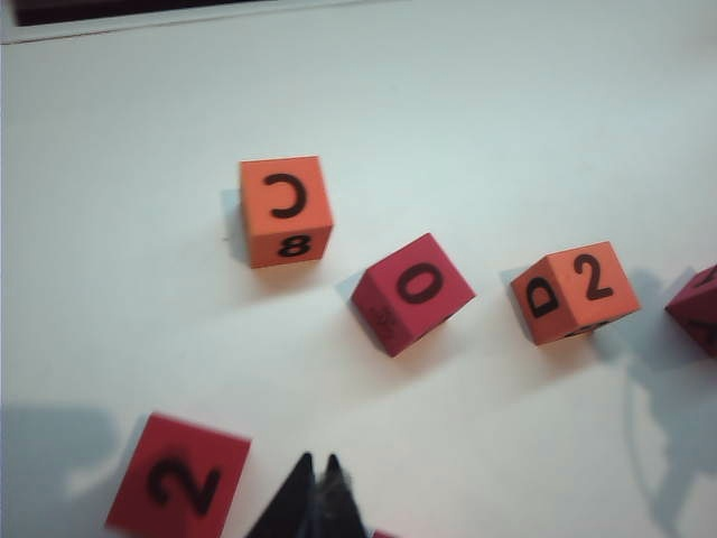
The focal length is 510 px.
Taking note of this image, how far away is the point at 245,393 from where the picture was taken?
30.9 centimetres

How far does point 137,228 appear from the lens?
13.19 inches

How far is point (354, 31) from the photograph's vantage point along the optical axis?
0.446 meters

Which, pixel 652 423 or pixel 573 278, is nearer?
pixel 573 278

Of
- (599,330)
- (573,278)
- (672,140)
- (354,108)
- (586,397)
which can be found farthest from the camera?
(672,140)

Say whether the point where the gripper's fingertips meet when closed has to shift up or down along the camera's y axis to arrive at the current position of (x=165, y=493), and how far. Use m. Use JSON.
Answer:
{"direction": "down", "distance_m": 0.065}

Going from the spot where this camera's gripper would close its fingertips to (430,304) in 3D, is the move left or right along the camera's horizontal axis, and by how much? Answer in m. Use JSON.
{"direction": "right", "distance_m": 0.047}

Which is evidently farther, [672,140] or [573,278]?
[672,140]

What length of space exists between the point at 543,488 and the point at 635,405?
0.314 feet

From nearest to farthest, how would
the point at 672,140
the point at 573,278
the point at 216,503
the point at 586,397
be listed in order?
the point at 216,503 < the point at 573,278 < the point at 586,397 < the point at 672,140

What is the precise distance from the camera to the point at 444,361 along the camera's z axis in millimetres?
344

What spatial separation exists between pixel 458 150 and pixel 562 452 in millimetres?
239

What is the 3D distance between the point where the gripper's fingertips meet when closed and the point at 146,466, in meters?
0.180

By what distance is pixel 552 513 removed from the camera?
0.319 metres

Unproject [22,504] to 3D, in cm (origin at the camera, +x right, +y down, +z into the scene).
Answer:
(-18.0, 12.2, 26.4)

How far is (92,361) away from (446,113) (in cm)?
32.2

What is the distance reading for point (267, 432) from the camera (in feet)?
0.993

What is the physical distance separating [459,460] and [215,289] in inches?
7.46

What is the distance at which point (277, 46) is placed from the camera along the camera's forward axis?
421 mm

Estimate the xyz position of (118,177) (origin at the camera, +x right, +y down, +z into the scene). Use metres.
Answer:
(-0.169, -0.063, 0.346)

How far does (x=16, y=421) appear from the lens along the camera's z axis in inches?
10.94

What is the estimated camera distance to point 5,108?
348 millimetres

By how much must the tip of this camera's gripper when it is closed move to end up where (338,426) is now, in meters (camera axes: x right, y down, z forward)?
(-0.009, 0.058, 0.218)

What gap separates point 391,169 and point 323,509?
0.337 m

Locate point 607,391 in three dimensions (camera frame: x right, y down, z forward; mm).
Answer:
(169, 86, 360)

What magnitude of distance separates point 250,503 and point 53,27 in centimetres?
36.8

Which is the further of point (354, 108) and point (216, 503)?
point (354, 108)
